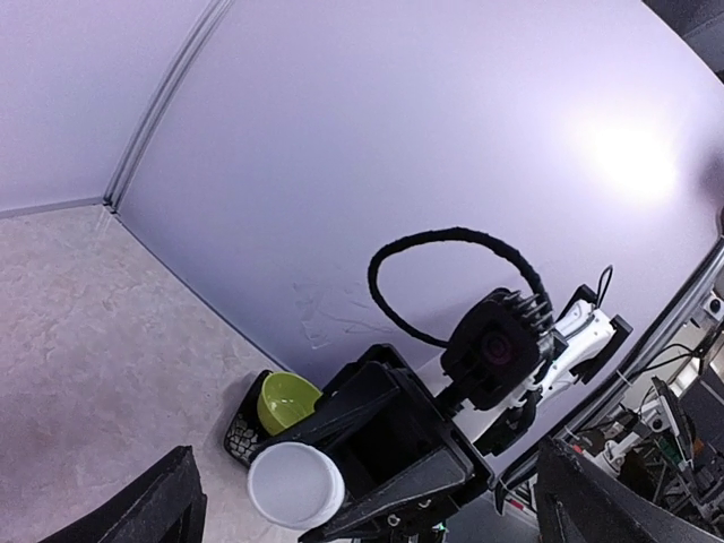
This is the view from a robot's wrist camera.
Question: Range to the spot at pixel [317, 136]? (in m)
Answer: The depth is 0.655 m.

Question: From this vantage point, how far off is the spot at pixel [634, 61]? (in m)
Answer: About 0.519 m.

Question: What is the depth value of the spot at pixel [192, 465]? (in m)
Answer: 0.092 m from the camera.

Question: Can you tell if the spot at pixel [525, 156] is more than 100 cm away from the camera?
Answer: No.

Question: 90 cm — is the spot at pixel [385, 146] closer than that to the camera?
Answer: Yes.

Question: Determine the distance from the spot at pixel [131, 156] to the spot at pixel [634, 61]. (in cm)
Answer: It's about 97.8 cm.

